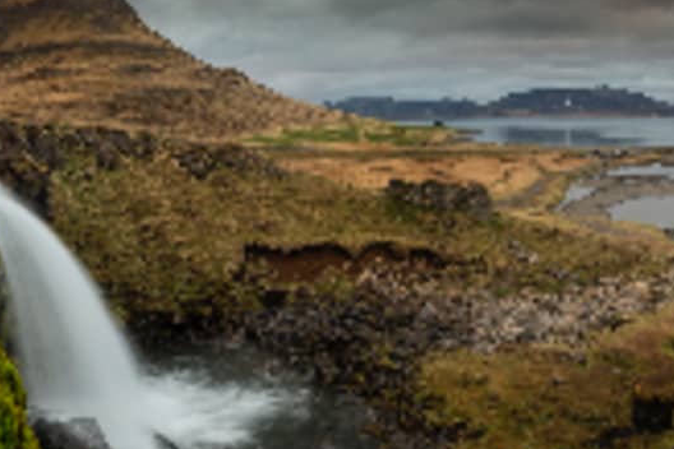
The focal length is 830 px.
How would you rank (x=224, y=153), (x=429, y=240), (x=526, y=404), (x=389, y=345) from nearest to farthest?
1. (x=526, y=404)
2. (x=389, y=345)
3. (x=429, y=240)
4. (x=224, y=153)

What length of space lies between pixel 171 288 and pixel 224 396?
1064 centimetres

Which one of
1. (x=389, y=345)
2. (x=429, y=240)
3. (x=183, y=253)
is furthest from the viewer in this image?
(x=429, y=240)

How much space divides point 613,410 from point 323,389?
931cm

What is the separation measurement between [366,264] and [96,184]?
1662 cm

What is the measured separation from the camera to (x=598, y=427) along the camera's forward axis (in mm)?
25087

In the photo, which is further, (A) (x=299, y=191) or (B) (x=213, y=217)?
(A) (x=299, y=191)

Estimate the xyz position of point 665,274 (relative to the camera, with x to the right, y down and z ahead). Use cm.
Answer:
(1703, 285, 4637)

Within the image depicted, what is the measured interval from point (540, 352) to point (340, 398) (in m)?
7.94

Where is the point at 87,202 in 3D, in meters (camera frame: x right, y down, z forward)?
(-13.89, -1.23, 45.36)

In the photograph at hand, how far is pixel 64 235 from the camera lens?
1586 inches

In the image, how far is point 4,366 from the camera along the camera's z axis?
13.2m

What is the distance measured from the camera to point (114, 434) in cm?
2460

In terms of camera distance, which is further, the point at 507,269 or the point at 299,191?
the point at 299,191

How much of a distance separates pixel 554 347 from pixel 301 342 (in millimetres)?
9563

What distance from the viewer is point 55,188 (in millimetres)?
45159

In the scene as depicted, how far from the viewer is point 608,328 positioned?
34.7m

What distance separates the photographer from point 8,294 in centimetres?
2697

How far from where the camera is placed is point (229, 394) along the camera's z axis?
2850cm

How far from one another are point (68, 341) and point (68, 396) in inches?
82.9

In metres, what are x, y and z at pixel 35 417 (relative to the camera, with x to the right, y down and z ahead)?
(-9.10, 5.81, 23.83)

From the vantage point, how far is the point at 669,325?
3468cm

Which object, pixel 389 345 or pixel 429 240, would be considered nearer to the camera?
pixel 389 345
